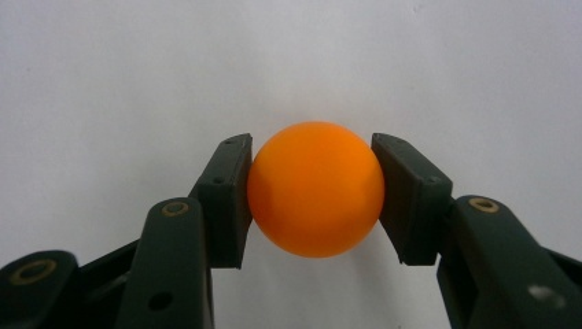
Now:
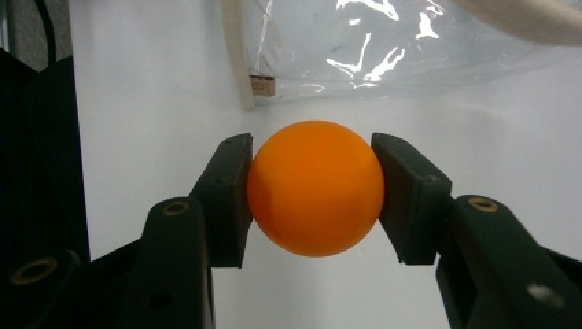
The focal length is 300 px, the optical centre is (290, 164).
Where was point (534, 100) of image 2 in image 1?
out of view
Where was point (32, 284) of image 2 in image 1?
on the gripper
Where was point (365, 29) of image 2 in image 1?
out of view
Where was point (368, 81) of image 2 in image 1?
out of view
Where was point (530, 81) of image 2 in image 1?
out of view
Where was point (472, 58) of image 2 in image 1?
out of view
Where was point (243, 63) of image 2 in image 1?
out of view
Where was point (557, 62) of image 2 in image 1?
out of view
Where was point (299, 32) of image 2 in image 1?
out of view
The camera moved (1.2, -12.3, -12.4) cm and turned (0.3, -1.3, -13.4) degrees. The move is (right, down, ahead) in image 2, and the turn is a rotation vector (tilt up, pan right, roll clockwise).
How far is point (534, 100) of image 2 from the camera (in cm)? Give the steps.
Same point in image 1: out of view, so can't triangulate
Depth by eye ≈ 24.3 cm
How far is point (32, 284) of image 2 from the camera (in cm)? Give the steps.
Same point in image 1: it moves with the camera, so can't triangulate
Depth by eye ≈ 5.2 cm
